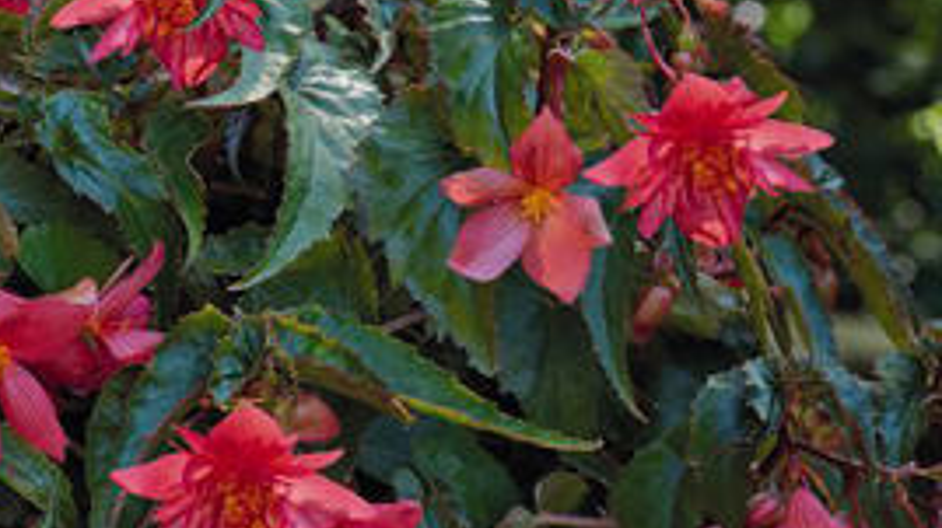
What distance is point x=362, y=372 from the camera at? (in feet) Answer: 4.0 feet
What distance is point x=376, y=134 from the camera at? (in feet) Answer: 4.0 feet
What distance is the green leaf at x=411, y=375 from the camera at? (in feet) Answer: 4.0 feet
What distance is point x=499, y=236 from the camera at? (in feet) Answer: 3.9 feet
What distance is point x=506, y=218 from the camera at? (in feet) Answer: 3.9 feet
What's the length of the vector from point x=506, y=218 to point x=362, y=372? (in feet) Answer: 0.2 feet
